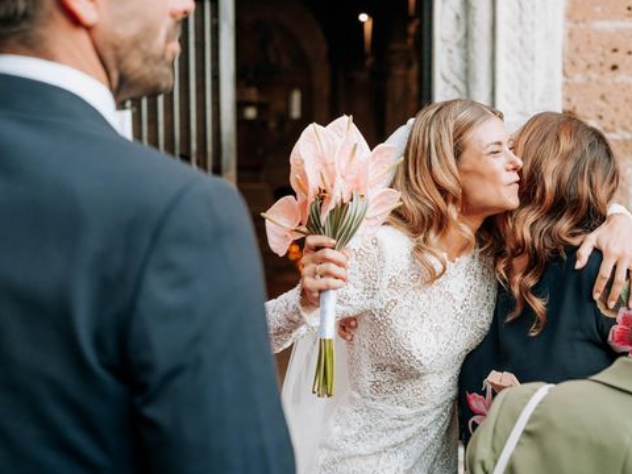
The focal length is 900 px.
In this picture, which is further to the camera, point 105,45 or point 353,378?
point 353,378

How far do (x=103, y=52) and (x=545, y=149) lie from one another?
1.62 metres

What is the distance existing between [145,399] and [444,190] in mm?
1605

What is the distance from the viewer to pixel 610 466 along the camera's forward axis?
51.4 inches

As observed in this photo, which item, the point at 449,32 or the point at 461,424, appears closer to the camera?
the point at 461,424

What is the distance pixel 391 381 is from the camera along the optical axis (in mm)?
2403

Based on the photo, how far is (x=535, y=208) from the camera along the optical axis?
2425 mm

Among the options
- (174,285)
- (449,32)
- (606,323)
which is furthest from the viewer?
(449,32)

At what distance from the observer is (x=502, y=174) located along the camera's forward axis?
239 centimetres

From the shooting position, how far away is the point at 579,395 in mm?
1383

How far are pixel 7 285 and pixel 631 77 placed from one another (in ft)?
11.8

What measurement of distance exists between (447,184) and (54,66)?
1.50m

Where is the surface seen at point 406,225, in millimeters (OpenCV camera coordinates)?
(249, -31, 2472)

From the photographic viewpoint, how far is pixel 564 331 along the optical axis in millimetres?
2238

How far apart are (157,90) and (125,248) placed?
29 centimetres

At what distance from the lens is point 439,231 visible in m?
2.45

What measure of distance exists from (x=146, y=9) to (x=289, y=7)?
54.9ft

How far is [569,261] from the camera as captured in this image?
2.32 m

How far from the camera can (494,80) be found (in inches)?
155

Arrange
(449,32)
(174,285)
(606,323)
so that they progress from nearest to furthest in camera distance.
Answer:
(174,285) < (606,323) < (449,32)

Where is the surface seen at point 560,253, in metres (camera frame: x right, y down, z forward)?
(0.64, 0.04, 2.35)

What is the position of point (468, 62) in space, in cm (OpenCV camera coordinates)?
(68, -78, 401)

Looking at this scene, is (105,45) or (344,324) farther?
(344,324)
